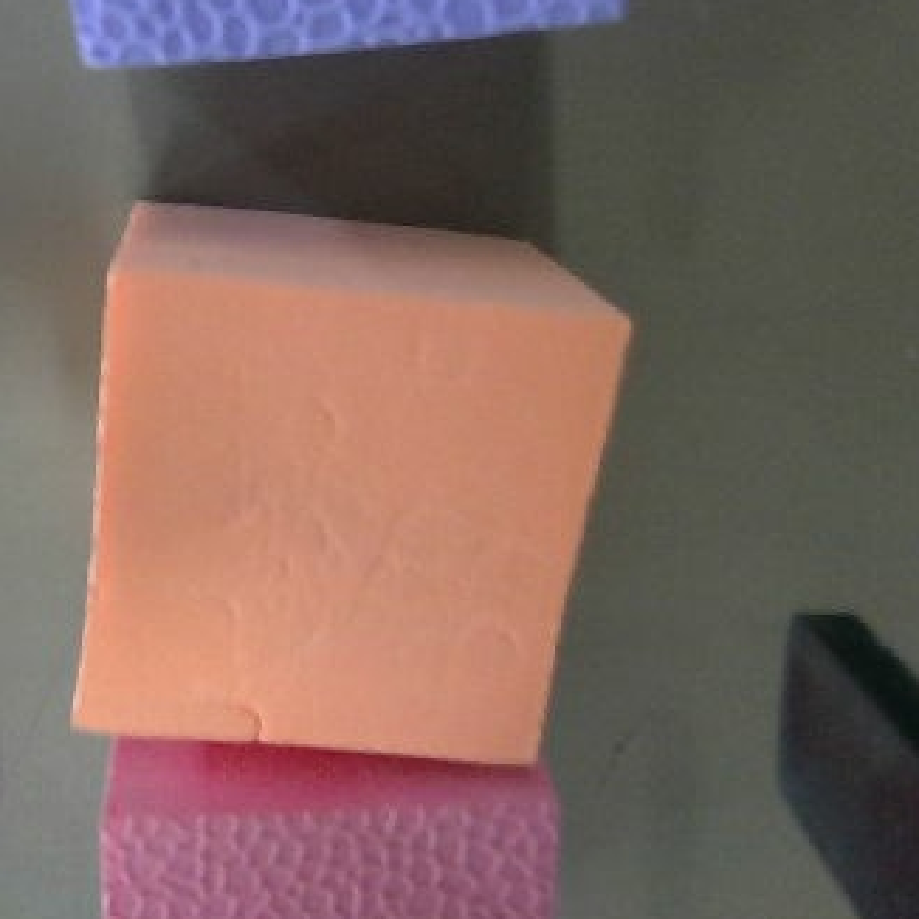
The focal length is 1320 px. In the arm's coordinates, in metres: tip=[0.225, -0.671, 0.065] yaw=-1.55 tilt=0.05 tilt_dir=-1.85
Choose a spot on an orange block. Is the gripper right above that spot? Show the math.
Orange block: at (359, 412)
Spot straight below the gripper: (382, 631)
Offset right in the image ~ -0.003 m
Offset up in the image ~ 0.028 m
Image right, in the arm's axes = (cos(yaw), sin(yaw)) = (cos(-1.55), sin(-1.55)) = (0.021, -1.000)
Image up, in the arm's axes = (-sin(yaw), cos(yaw)) = (1.000, 0.021)
Move = offset right * image right + offset up * image up = -0.003 * (0.021, -1.000) + 0.028 * (1.000, 0.021) = (0.028, 0.004) m
New position = tip + move = (0.225, -0.671) + (0.028, 0.004) = (0.253, -0.667) m
Length of the move = sqrt(0.028**2 + 0.004**2) = 0.028 m
Lined up (within 0.02 m)? 0.028 >= 0.02, so no
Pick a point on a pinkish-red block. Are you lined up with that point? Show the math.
Pinkish-red block: at (277, 878)
Spot straight below the gripper: (382, 631)
Offset right in the image ~ -0.014 m
Offset up in the image ~ -0.037 m
Image right, in the arm's axes = (cos(yaw), sin(yaw)) = (cos(-1.55), sin(-1.55)) = (0.021, -1.000)
Image up, in the arm's axes = (-sin(yaw), cos(yaw)) = (1.000, 0.021)
Move = offset right * image right + offset up * image up = -0.014 * (0.021, -1.000) + (-0.037) * (1.000, 0.021) = (-0.037, 0.013) m
New position = tip + move = (0.225, -0.671) + (-0.037, 0.013) = (0.188, -0.658) m
Length of the move = sqrt((-0.037)**2 + 0.013**2) = 0.039 m
Lined up (within 0.02 m)? 0.039 >= 0.02, so no
